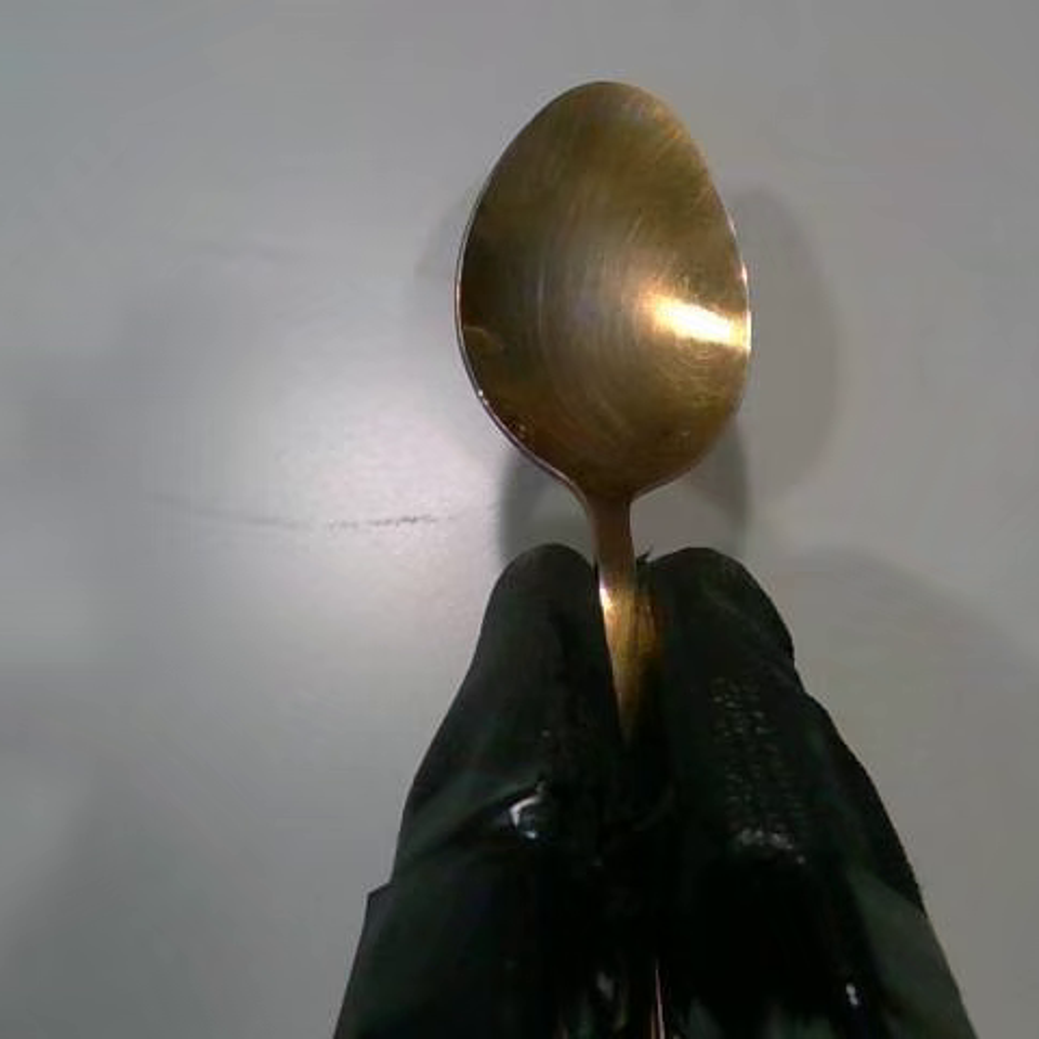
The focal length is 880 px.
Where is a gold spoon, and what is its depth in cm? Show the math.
Pixel: (602, 301)
Edge pixels: (519, 446), (748, 348)
Apparent size = √((748 - 519)² + (446 - 348)²) = 249 px
Real size ≈ 3.3 cm
Depth = focal length · real size / apparent size = 880 · 3.3 / 249 = 11.7 cm
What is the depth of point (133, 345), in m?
0.135
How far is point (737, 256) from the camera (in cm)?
11.4
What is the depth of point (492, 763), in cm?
6.3
